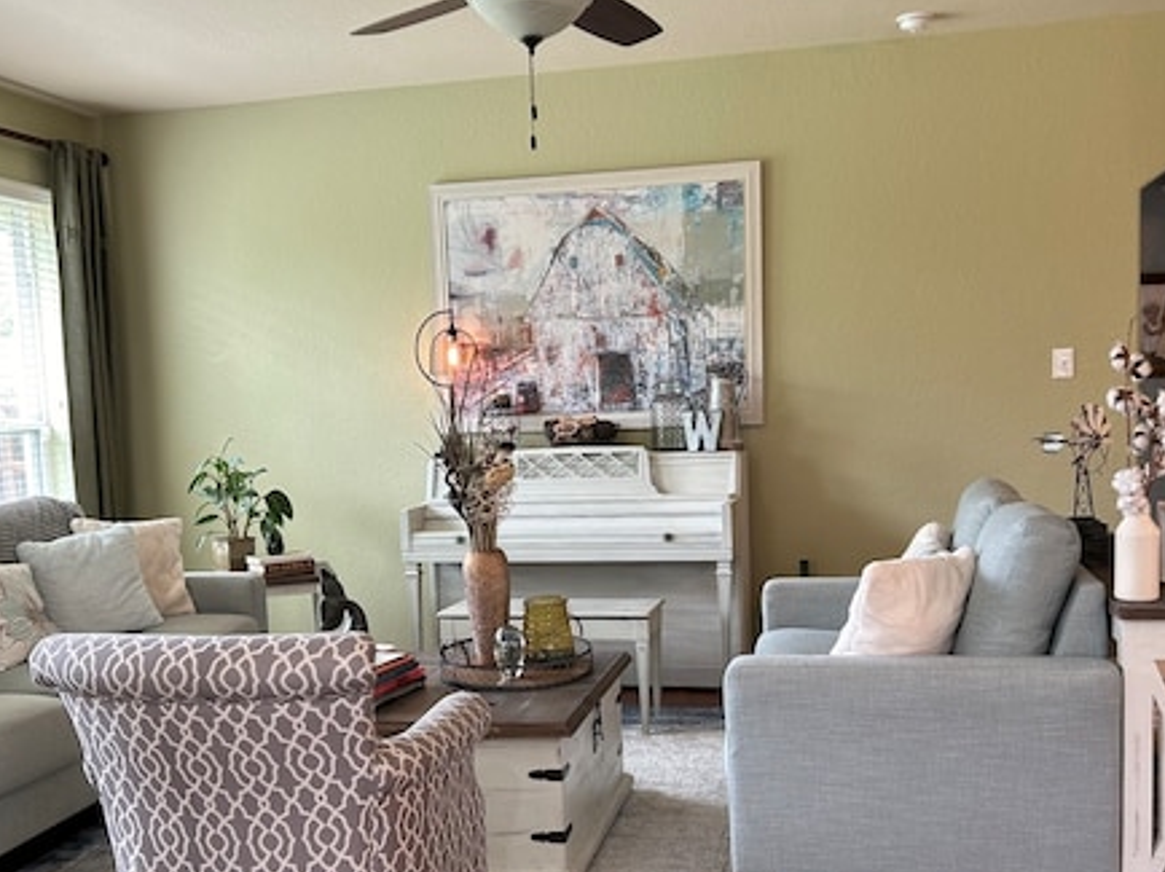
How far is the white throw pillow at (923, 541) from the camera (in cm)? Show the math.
Endpoints: (901, 553), (952, 545)
Real size ≈ 14.4 cm
Apparent size = √((952 − 901)² + (553 − 545)²) = 52 px
Focal length ≈ 1270 px
Distance = focal length × real size ÷ apparent size = 1270 × 14.4 ÷ 52 = 351.7 cm
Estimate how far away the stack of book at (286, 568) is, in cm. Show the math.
Endpoints: (248, 572), (317, 568)
Real size ≈ 27.8 cm
Apparent size = √((317 − 248)² + (572 − 568)²) = 69 px
Distance = focal length × real size ÷ apparent size = 1270 × 27.8 ÷ 69 = 511.7 cm
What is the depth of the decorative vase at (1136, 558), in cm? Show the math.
Endpoints: (1137, 513), (1136, 603)
Real size ≈ 19.2 cm
Apparent size = √((1137 − 1136)² + (603 − 513)²) = 90 px
Distance = focal length × real size ÷ apparent size = 1270 × 19.2 ÷ 90 = 270.9 cm
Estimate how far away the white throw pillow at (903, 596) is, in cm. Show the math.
Endpoints: (831, 654), (970, 549)
Real size ≈ 39.4 cm
Apparent size = √((970 − 831)² + (654 − 549)²) = 174 px
Distance = focal length × real size ÷ apparent size = 1270 × 39.4 ÷ 174 = 287.6 cm
